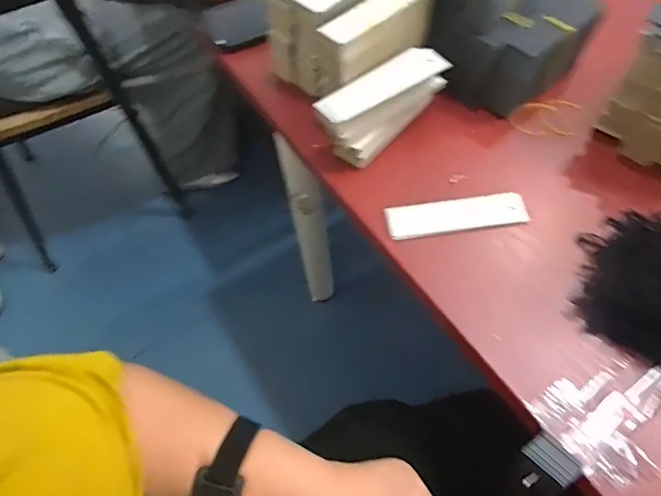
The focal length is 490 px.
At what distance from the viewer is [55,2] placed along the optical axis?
34.69 inches

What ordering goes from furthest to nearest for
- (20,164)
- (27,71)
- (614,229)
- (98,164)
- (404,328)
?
(98,164), (20,164), (404,328), (27,71), (614,229)

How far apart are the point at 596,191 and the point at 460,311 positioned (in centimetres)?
19.3

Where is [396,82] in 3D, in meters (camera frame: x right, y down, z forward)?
(0.063, -0.158, 0.469)

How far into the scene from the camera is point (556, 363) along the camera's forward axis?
39.8cm

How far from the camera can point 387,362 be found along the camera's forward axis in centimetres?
136.3

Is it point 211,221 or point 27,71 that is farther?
point 211,221

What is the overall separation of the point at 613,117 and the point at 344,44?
274 millimetres

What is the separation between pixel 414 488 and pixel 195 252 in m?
1.147

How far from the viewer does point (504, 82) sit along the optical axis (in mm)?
500

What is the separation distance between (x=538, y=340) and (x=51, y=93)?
105.5cm

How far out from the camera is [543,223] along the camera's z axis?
0.461 meters

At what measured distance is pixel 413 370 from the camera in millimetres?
1334

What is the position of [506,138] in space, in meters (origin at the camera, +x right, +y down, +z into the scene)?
(0.185, -0.116, 0.518)

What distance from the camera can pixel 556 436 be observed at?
35.4cm

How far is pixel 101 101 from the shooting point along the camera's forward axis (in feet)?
3.548

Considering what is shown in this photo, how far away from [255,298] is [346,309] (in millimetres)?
260

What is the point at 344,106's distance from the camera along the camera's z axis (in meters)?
0.458

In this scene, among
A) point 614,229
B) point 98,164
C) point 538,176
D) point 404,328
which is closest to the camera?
point 614,229

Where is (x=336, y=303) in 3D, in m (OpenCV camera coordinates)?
(0.017, 0.157, 1.402)

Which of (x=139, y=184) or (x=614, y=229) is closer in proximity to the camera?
(x=614, y=229)

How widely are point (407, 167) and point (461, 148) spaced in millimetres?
62

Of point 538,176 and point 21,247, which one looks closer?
point 538,176
